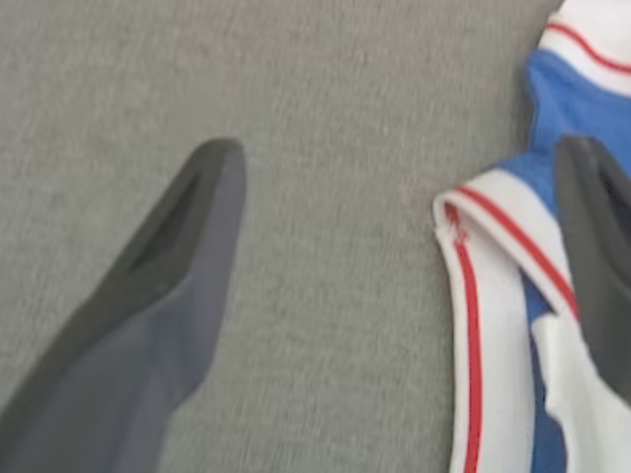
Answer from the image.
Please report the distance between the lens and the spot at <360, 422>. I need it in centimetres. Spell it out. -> twenty-four centimetres
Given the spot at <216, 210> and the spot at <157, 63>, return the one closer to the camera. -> the spot at <216, 210>
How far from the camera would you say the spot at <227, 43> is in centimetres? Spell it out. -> twenty-seven centimetres
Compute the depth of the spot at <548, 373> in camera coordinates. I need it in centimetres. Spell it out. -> twenty-four centimetres
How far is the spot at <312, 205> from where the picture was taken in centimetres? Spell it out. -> twenty-six centimetres
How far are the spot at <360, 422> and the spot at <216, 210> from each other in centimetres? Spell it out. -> fifteen centimetres
